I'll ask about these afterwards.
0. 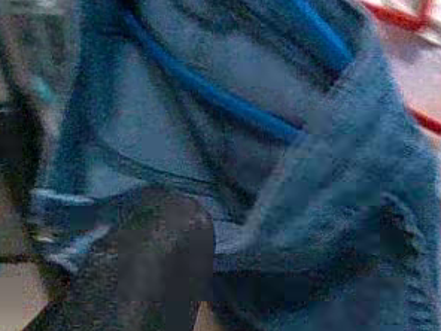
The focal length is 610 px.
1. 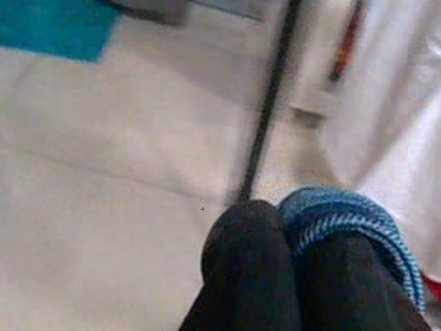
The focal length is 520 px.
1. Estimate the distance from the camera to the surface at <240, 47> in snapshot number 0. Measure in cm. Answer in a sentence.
That's 25.3cm.
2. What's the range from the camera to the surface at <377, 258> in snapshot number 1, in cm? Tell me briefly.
Close to 7.3cm.
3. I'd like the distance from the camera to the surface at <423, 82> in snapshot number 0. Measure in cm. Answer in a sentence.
It's roughly 27.8cm from the lens.
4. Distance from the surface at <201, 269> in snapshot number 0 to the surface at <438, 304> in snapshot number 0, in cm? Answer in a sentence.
They're about 16.9cm apart.
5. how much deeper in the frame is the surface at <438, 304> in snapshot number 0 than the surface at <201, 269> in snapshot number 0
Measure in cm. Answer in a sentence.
The surface at <438, 304> in snapshot number 0 is farther by 13.7cm.
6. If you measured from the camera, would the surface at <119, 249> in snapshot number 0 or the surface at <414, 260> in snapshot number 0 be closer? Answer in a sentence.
The surface at <119, 249> in snapshot number 0 is closer to the camera.
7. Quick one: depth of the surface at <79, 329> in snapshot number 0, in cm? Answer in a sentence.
That's 6.9cm.
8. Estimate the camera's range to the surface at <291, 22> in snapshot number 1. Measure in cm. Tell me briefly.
Estimated at 62.2cm.
